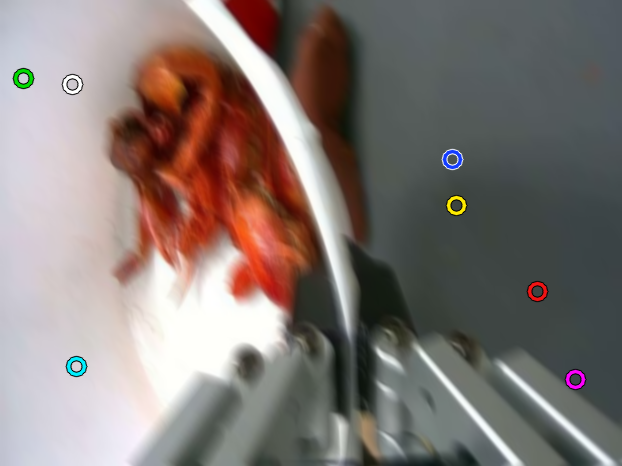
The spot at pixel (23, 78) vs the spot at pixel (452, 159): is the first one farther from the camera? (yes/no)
No.

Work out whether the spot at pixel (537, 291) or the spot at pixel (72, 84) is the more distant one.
spot at pixel (537, 291)

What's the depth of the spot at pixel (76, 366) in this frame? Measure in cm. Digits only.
20.1

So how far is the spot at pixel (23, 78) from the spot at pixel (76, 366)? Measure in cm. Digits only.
13.0

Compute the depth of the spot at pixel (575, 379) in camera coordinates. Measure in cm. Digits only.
29.2

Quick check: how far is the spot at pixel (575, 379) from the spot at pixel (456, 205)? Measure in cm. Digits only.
16.0

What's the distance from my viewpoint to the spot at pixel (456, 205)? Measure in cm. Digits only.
33.2

